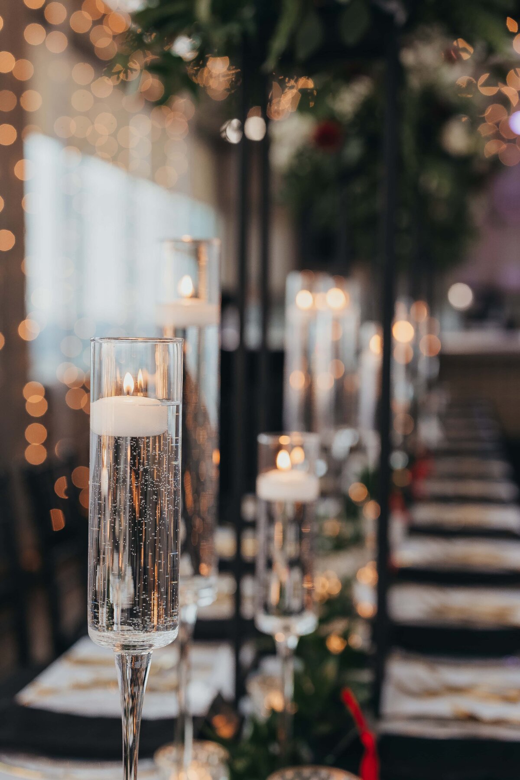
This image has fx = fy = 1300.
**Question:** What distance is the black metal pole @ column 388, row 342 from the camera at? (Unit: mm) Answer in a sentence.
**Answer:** From the lens, the black metal pole @ column 388, row 342 is about 1524 millimetres away.

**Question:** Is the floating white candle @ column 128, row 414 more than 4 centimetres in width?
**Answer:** yes

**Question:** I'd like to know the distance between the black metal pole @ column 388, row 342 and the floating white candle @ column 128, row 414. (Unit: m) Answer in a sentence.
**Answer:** A straight line from the black metal pole @ column 388, row 342 to the floating white candle @ column 128, row 414 would be 0.63 metres long.

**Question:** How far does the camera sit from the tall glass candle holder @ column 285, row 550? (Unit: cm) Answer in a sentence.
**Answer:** The distance between the lens and the tall glass candle holder @ column 285, row 550 is 130 centimetres.

